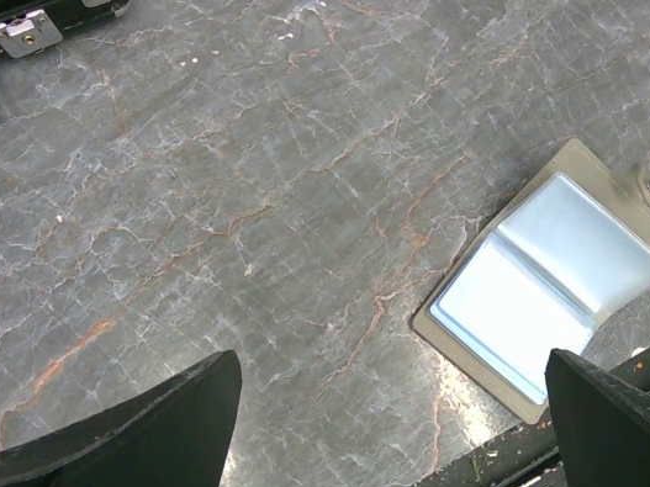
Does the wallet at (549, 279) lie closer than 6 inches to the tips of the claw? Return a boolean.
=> False
